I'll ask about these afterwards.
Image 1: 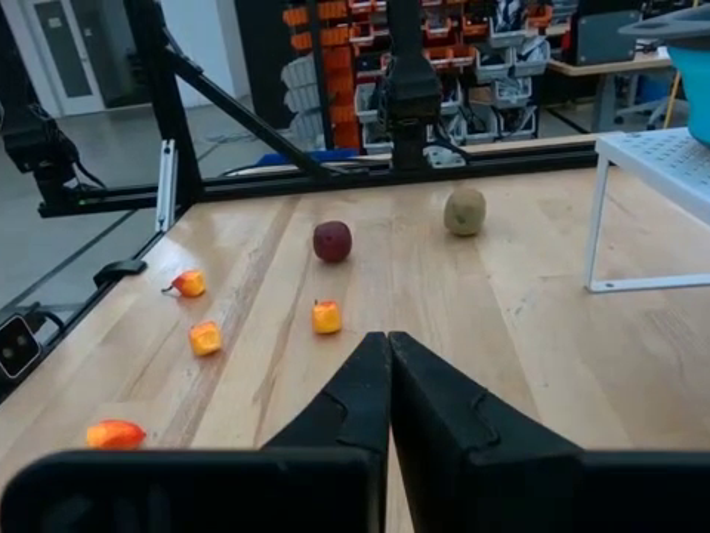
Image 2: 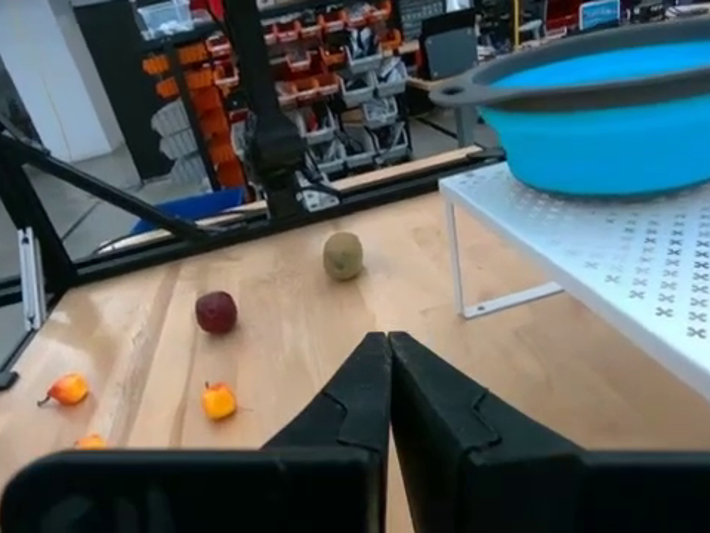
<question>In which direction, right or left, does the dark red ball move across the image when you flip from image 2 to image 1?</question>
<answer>right</answer>
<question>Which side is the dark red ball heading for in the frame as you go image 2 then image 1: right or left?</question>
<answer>right</answer>
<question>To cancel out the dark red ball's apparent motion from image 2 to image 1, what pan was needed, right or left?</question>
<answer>right</answer>
